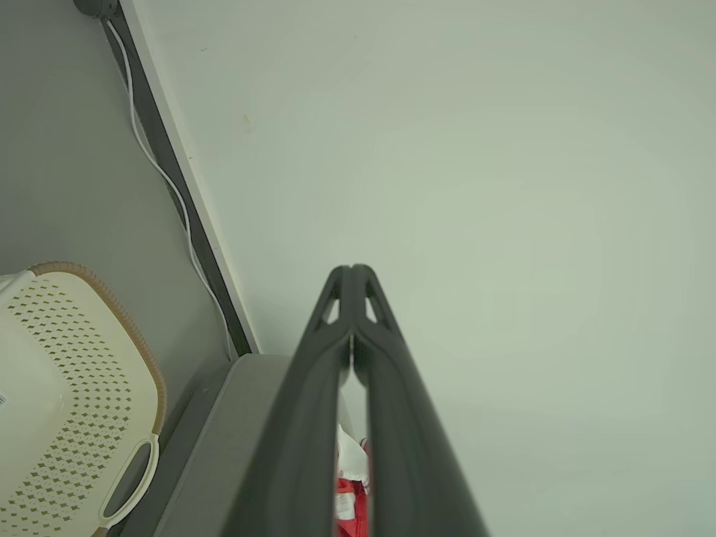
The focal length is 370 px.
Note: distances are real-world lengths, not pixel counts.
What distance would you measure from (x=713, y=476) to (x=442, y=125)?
37.11 inches

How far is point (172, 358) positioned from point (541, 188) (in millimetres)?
718

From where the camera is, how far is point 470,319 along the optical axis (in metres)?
0.773

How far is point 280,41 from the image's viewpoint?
1.589 feet

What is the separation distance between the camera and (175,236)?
68.2 centimetres

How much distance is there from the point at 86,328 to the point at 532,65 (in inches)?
25.77

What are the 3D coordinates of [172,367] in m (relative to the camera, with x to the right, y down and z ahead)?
(-0.353, 0.189, 0.673)

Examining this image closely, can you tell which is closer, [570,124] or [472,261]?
[570,124]

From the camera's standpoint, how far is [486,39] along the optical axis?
466 mm

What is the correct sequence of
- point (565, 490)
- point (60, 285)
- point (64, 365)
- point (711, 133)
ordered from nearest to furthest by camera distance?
point (60, 285), point (64, 365), point (711, 133), point (565, 490)

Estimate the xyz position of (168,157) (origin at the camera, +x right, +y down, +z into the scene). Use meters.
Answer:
(-0.334, -0.195, 0.610)

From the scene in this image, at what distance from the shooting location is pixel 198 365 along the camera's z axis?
2.452 ft

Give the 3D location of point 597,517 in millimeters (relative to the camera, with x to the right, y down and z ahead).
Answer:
(596, 621, 918)

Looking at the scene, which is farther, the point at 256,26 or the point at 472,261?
the point at 472,261

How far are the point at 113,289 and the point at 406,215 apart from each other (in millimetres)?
498

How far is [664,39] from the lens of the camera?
1.424 ft

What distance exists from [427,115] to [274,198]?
300 millimetres

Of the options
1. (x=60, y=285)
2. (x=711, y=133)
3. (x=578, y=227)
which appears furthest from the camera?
(x=578, y=227)

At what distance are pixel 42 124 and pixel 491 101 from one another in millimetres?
604

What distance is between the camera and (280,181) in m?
0.633

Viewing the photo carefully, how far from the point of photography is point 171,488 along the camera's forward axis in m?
0.501

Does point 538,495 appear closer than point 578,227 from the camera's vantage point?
No

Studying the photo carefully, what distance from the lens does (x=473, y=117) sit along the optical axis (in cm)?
53.4
